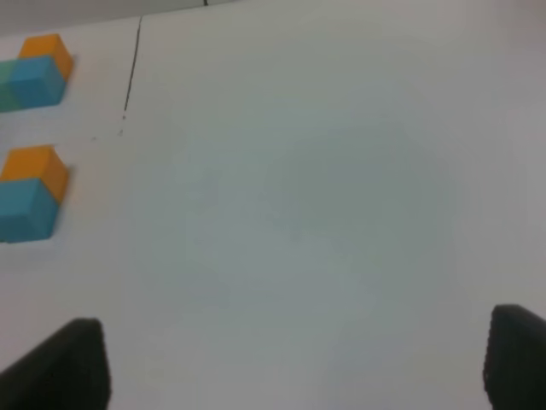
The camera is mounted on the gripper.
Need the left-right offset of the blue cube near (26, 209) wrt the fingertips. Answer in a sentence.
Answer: The side offset from the fingertips to the blue cube near (26, 209) works out to 19.4 centimetres left.
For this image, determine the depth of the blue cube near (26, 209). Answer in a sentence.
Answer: The blue cube near (26, 209) sits 40.2 centimetres from the camera.
